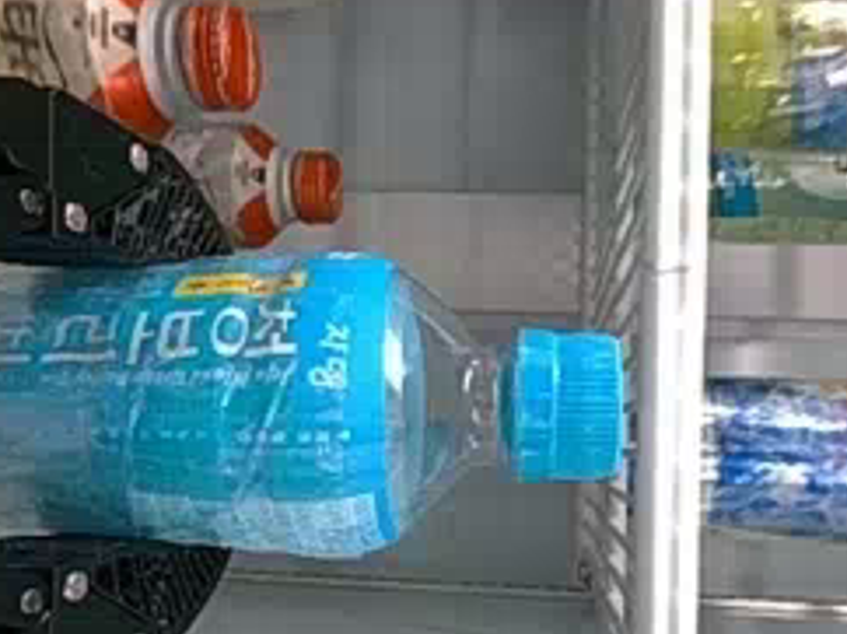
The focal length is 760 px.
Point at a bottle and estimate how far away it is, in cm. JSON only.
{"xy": [250, 404], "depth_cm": 13.7}
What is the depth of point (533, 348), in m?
0.16
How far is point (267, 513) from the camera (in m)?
0.14
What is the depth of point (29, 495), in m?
0.15
